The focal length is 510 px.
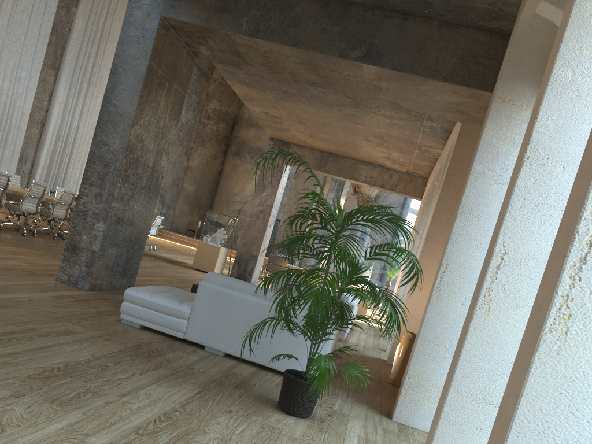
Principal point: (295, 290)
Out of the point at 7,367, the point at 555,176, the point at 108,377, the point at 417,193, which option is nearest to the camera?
the point at 555,176

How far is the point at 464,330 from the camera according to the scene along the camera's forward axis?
7.83 ft

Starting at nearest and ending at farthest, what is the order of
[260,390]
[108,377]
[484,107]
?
1. [108,377]
2. [260,390]
3. [484,107]

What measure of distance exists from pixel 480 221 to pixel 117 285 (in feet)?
15.1

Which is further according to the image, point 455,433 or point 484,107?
point 484,107

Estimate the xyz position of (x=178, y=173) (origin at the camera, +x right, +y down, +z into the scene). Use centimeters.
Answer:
(-630, -627, 2721)

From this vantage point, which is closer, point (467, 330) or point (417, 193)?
point (467, 330)

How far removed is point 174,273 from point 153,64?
5236 mm

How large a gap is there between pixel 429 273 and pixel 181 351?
3902 mm

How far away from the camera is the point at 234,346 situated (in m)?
4.73

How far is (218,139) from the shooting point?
28559mm

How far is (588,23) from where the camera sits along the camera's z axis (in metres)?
2.21

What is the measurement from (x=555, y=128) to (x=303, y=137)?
10.6 metres

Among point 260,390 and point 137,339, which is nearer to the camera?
point 260,390

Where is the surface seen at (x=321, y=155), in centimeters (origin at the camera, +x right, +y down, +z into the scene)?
(67, -350, 1318)

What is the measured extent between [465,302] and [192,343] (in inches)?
100

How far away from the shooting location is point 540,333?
1.36 metres

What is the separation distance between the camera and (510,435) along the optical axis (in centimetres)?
138

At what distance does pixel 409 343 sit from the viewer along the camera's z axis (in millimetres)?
5658

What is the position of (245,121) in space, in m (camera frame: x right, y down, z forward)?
(-2.72, -9.23, 27.65)

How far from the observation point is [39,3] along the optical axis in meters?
14.7

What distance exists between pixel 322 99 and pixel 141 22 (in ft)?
12.7

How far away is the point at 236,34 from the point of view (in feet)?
18.5
